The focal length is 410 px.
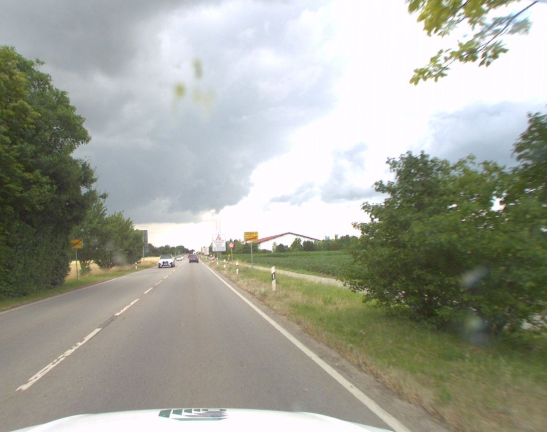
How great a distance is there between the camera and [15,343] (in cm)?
658

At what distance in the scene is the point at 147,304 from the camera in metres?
12.4

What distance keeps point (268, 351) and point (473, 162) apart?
4.03m

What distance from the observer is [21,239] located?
14.9 meters

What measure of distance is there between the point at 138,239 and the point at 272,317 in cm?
4577

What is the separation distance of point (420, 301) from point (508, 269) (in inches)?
110

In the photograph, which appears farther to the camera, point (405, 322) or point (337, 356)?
point (405, 322)

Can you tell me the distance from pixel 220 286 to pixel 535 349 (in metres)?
15.1

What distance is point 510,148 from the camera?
6018mm

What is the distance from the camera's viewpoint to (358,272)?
976 centimetres

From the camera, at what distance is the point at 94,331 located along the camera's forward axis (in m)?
7.59

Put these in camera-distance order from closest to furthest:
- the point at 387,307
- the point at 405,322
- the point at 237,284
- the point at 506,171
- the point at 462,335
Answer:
1. the point at 506,171
2. the point at 462,335
3. the point at 405,322
4. the point at 387,307
5. the point at 237,284

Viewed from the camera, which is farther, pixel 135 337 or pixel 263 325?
pixel 263 325

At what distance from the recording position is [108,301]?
44.6ft

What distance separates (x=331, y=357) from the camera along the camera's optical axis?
20.2 ft

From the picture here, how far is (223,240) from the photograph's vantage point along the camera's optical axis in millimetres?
61004

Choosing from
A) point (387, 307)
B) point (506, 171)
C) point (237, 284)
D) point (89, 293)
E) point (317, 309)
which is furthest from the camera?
point (237, 284)

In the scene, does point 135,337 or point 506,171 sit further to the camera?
point 135,337

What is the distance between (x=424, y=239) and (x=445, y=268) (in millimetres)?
1291

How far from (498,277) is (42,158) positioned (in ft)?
51.4

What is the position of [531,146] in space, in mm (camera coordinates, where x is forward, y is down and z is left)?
(6094, -817, -3104)

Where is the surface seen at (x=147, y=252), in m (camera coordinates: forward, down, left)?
(62.82, 5.70, 20.20)

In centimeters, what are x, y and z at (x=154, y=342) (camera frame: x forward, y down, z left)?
(688, 219, 211)
